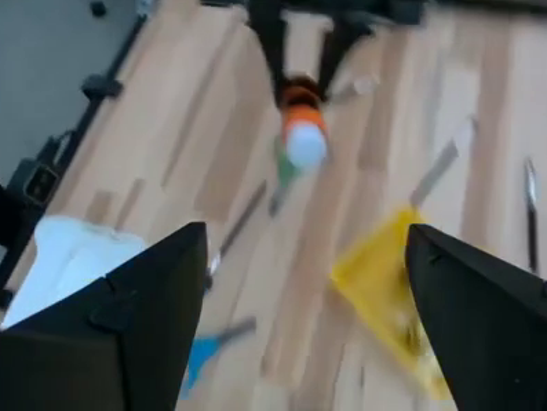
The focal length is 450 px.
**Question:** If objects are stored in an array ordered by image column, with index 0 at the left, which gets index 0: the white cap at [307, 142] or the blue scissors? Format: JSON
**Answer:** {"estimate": "the blue scissors"}

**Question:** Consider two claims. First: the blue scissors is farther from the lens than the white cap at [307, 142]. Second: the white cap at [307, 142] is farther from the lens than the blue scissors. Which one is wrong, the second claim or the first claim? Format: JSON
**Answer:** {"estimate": "the second claim"}

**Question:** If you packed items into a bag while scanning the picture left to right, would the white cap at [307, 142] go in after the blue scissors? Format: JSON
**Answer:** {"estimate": "yes"}

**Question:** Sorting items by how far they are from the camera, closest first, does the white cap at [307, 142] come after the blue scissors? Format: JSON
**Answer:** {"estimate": "no"}

